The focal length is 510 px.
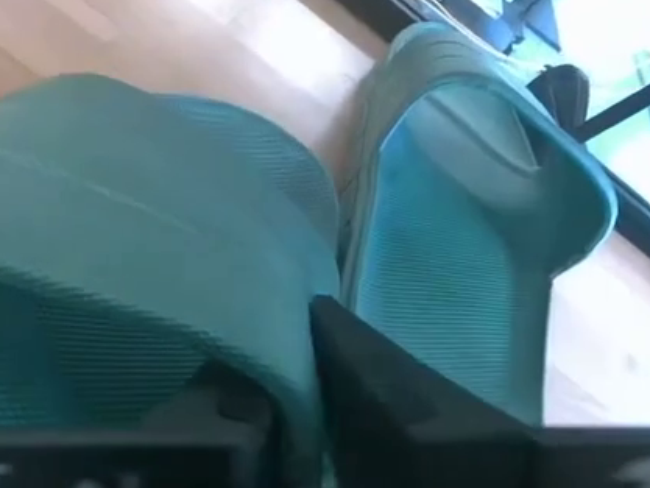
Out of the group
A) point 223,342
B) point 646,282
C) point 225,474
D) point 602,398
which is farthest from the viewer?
point 646,282

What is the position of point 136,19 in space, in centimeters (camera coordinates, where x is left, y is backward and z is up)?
(8.0, -20.2, 9.5)

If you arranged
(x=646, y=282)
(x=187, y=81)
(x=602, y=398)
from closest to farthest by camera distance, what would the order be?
(x=187, y=81) < (x=602, y=398) < (x=646, y=282)

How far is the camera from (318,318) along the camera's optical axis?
0.088 meters

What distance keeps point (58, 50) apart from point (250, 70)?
84mm

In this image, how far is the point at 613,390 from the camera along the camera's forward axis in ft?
0.848

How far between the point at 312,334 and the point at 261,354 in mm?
18

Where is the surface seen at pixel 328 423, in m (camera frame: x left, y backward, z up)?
(0.000, -0.081, -0.028)

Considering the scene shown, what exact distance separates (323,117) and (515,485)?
0.216 m

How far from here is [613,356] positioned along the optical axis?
0.900 ft

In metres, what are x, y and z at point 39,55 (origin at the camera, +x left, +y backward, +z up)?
(0.100, -0.164, 0.066)

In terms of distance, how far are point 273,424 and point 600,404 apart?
0.239 metres

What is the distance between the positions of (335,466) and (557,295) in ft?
0.744

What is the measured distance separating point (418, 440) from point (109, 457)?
2.7cm

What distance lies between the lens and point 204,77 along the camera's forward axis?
20.9 cm

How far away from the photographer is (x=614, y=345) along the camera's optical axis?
0.280m

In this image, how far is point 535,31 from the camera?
2.608m

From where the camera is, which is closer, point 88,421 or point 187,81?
point 88,421

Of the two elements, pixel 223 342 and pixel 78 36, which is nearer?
pixel 223 342

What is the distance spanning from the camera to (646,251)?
1.160 feet

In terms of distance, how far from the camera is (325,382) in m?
0.082

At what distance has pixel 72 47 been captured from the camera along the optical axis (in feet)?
0.580

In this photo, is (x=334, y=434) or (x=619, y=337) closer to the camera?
(x=334, y=434)
